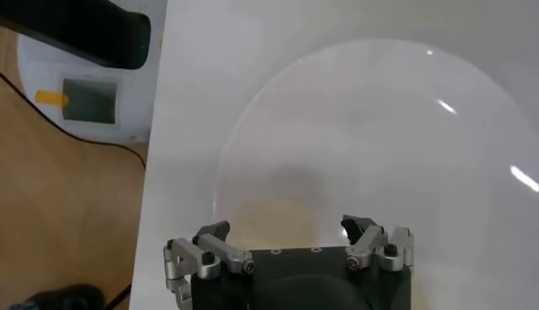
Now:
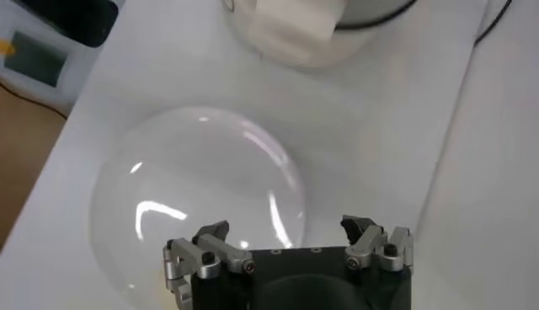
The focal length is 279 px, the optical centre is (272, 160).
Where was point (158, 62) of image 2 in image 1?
[244, 14]
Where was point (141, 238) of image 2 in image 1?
hidden
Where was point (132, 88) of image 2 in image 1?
[221, 61]
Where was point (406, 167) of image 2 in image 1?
out of view
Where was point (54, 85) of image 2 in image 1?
[113, 122]
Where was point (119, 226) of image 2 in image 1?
hidden
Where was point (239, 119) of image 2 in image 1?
[391, 51]
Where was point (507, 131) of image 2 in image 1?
out of view
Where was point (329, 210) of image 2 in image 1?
out of view
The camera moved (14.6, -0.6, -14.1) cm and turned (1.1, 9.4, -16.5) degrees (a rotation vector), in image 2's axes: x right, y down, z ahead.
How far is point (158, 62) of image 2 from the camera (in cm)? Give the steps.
In image 1: (244, 14)
Lens distortion: small
With the camera's turn undone = (244, 14) rotated by (-1.1, -9.4, 16.5) degrees = (241, 10)
Shift in x = 241 - 158 = 83 px
Pixels from centre = 241 - 272 = -31 px
Depth = (focal length * move right - pixels from centre * move ahead) / shift = (279 * 14.6 - (-31) * (-14.1)) / 83 = (4073.4 - 437.1) / 83 = 3636.3 / 83 = 43.8 cm
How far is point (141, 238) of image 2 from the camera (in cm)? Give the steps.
In image 1: hidden, so can't triangulate
Depth ~ 41.3 cm
